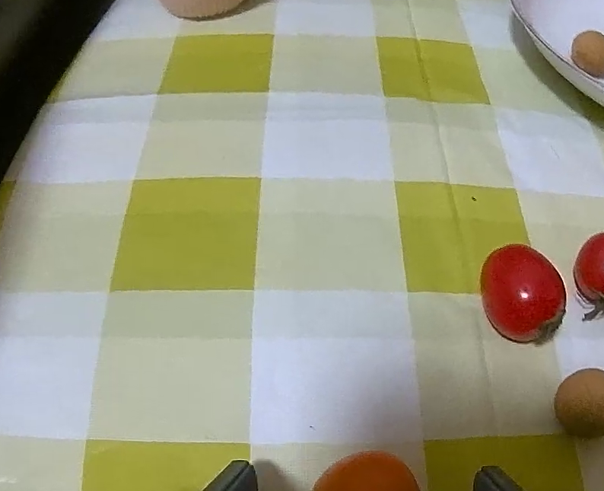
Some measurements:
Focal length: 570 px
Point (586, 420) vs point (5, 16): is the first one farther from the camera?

Nope.

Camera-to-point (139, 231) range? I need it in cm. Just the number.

22.5

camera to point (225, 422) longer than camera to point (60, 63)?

Nope.

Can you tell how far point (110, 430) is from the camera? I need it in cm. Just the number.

17.6

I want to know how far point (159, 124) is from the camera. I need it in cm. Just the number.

26.4

